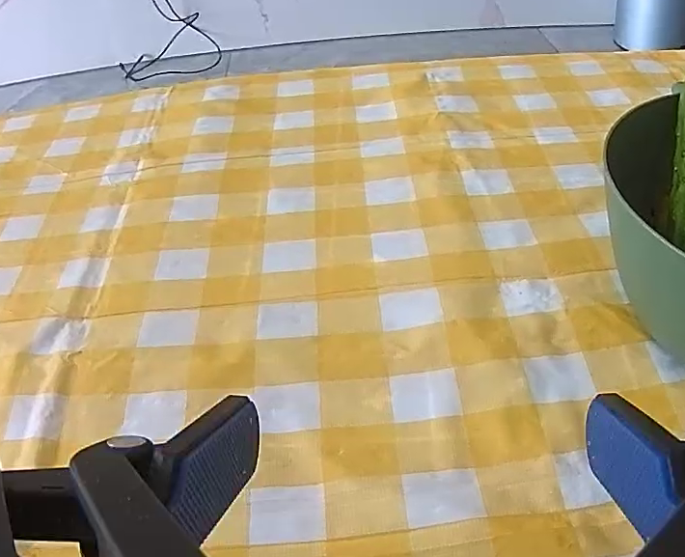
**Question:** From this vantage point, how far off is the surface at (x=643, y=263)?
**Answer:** 11.3 in

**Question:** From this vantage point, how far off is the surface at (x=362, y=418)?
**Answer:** 12.5 in

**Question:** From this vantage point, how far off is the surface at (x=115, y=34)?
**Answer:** 67.0 in

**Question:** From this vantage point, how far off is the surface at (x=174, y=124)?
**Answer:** 21.9 in

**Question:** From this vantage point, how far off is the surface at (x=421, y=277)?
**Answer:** 15.2 in

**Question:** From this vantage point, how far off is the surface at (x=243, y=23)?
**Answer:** 67.6 in

